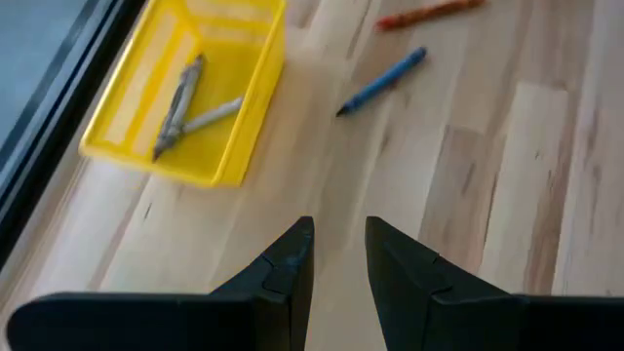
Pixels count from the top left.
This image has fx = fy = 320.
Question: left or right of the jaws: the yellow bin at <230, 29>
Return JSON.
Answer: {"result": "left"}

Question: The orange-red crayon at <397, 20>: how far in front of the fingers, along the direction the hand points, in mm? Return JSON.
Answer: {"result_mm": 208}

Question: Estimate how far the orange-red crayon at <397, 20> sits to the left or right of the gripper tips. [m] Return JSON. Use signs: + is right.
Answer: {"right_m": 0.06}

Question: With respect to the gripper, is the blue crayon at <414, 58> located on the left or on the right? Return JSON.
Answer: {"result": "right"}

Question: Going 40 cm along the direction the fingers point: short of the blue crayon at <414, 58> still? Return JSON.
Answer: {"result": false}

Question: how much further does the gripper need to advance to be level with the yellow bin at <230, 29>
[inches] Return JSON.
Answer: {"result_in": 8}

